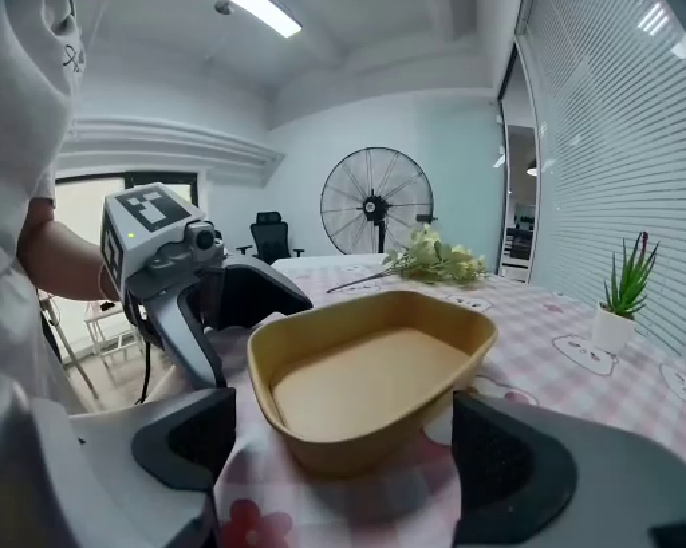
Could you estimate how far the spot at (x=330, y=103) is from the camera (m)?
2.32m

Give me the range from the camera to the spot at (x=212, y=146). I need it in m.
2.01m

How much depth separates the spot at (x=390, y=113) from the spot at (x=308, y=149) (m)?
0.57m

The spot at (x=441, y=190): how much farther than the spot at (x=361, y=367) (m)?
1.89m

So is the spot at (x=421, y=256) further from the camera than 0.23m, would you say? Answer yes or no.
yes

